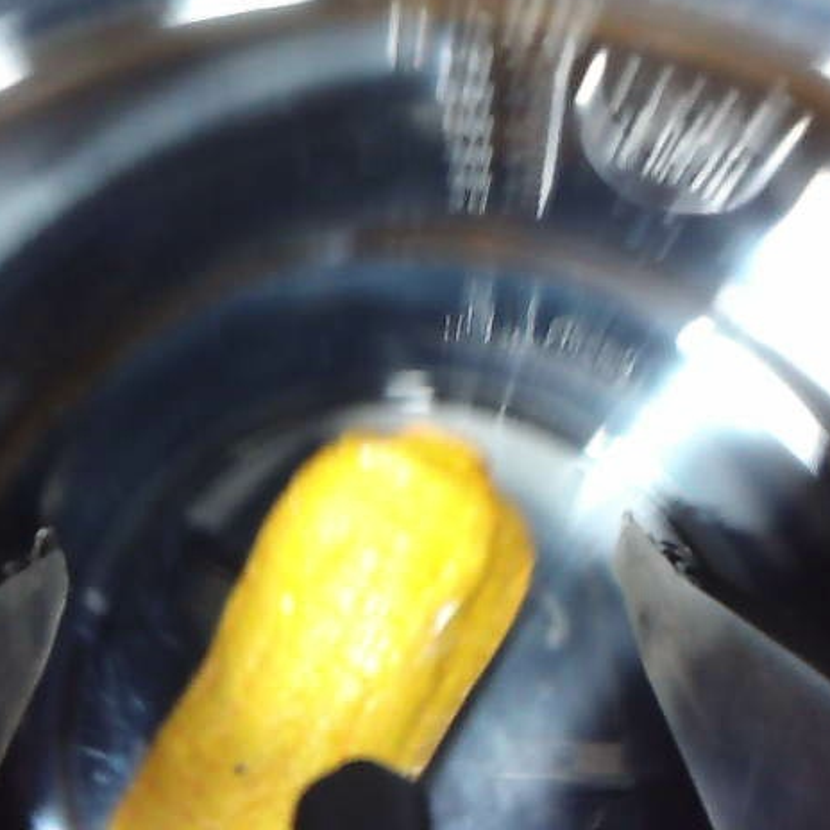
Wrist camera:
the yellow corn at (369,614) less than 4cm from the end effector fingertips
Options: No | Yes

Yes

